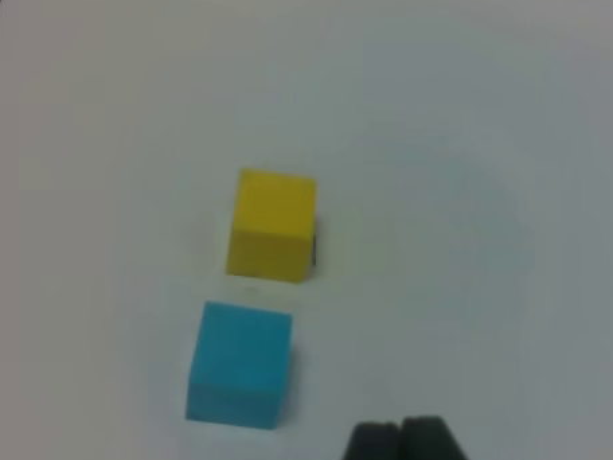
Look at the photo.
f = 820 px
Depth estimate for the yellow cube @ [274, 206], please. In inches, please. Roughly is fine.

~16 inches.

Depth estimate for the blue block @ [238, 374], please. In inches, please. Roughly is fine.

~14 inches.

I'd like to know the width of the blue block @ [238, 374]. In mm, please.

~41 millimeters.

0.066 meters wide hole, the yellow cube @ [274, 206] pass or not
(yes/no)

Yes.

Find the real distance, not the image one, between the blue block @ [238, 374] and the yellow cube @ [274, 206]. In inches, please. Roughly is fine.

~4 inches.

